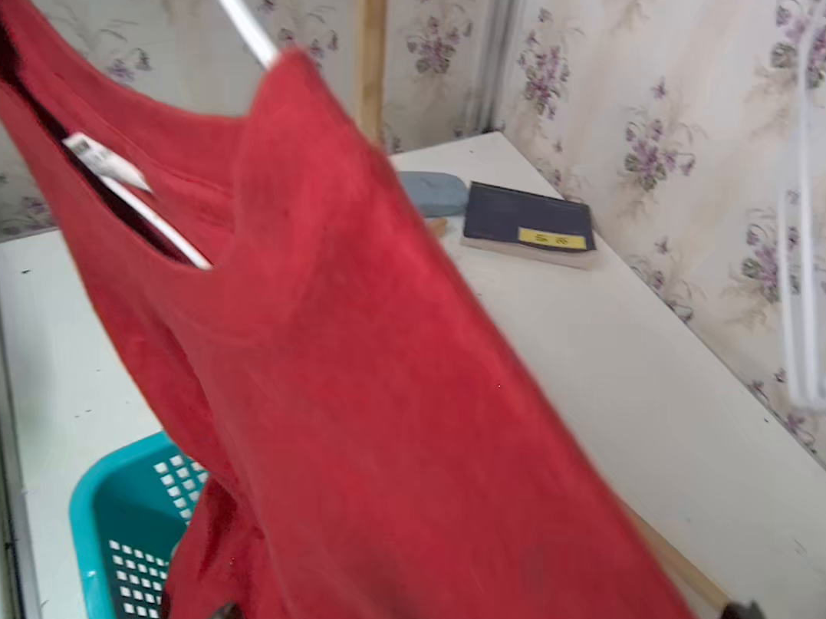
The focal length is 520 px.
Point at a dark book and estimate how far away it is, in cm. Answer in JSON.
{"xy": [512, 222], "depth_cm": 72.7}
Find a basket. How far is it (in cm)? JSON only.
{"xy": [134, 500], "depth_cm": 37.1}
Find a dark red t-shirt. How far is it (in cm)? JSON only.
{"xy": [324, 344], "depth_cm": 9.1}
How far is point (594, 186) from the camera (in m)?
0.78
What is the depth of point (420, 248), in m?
0.08
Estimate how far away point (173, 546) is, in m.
0.40
